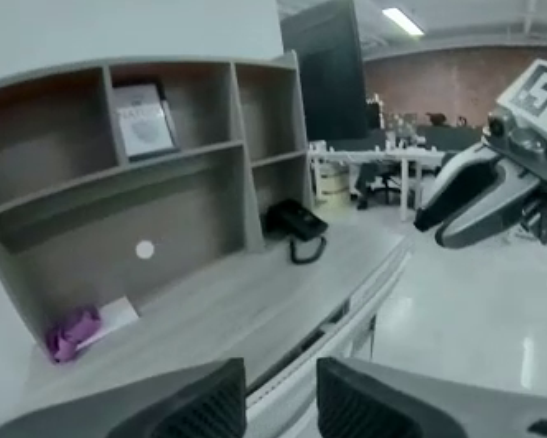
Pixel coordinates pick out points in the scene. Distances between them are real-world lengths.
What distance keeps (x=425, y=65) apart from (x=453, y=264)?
14.951 ft

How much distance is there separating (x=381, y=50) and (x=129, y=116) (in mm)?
5869

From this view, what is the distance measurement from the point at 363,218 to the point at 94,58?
290.7 centimetres

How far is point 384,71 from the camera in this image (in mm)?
4704

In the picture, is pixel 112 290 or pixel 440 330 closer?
pixel 112 290

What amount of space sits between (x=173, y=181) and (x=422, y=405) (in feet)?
2.41

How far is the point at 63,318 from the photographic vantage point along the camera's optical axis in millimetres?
494

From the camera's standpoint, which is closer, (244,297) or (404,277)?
(244,297)

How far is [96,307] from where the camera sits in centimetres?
56.9

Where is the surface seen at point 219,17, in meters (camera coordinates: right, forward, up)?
(-0.176, 0.688, 0.659)

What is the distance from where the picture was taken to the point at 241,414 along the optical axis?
0.287 ft

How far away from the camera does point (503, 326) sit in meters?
1.06

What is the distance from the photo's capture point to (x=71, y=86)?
44.6 cm

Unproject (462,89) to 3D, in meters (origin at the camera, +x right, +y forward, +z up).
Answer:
(3.655, 3.894, 2.614)

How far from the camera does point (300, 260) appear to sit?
69.6cm

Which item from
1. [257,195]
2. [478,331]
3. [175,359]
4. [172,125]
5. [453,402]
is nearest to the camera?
[453,402]

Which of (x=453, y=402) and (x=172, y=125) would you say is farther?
(x=172, y=125)

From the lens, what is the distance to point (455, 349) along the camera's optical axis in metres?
1.04

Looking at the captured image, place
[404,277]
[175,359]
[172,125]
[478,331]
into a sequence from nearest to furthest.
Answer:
[175,359], [172,125], [478,331], [404,277]

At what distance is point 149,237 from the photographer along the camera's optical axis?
2.163 feet

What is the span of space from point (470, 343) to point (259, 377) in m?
1.37

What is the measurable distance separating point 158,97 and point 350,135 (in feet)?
3.06

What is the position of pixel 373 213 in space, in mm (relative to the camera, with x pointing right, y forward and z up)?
(1269, 3030, 85)
